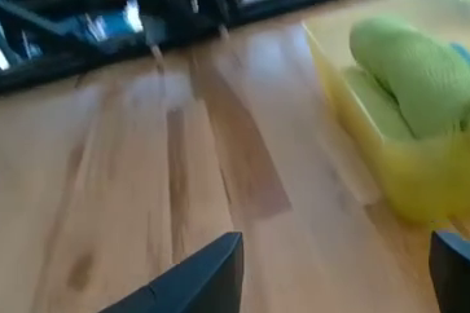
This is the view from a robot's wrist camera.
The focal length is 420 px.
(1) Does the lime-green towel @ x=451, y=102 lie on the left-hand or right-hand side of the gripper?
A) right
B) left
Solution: A
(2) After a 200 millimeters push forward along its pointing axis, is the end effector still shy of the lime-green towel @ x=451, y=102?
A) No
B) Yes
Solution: A
